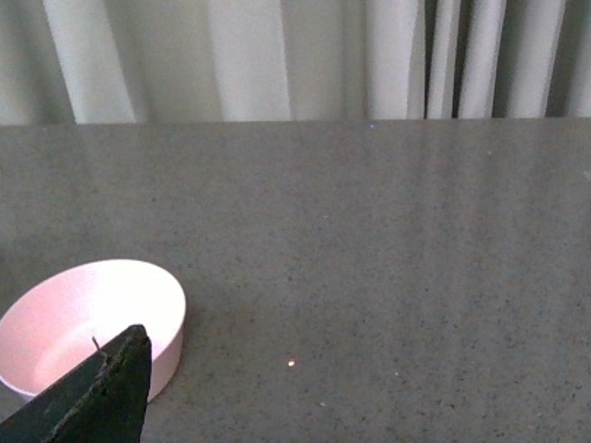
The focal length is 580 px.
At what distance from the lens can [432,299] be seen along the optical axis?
0.441 meters

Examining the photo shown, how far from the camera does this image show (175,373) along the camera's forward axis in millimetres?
396

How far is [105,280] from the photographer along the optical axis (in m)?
0.432

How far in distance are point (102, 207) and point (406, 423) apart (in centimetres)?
36.9

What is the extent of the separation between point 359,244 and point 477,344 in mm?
144

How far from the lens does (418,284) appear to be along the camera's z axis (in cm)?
45.7

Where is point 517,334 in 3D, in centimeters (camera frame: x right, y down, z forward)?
(15.9, 8.1, 40.5)

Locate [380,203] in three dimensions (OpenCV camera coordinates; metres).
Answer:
(0.082, -0.018, 0.559)

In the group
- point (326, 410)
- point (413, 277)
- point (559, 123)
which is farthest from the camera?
point (559, 123)

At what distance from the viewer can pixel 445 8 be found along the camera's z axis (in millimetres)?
620

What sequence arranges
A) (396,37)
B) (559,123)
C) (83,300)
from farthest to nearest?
(559,123) → (396,37) → (83,300)

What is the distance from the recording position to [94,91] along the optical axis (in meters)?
0.723

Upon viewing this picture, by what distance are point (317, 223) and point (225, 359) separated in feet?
0.572

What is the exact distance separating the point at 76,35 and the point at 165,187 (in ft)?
0.730

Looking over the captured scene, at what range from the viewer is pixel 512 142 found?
660mm

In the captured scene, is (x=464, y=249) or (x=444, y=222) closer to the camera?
(x=464, y=249)

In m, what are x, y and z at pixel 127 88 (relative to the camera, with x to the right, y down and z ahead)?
(-0.201, -0.161, 0.715)

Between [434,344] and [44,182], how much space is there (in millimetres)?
440

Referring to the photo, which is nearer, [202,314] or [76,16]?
[202,314]

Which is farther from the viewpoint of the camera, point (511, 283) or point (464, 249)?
point (464, 249)

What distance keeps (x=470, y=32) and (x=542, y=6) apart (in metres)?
0.081

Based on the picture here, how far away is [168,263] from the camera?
19.70 inches

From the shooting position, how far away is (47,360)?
0.404 meters
